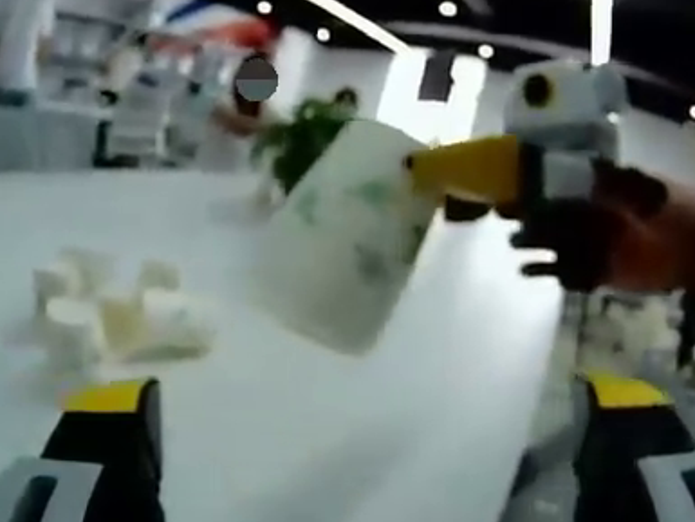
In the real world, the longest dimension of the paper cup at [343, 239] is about 87 mm.
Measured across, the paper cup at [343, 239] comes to 54 mm.
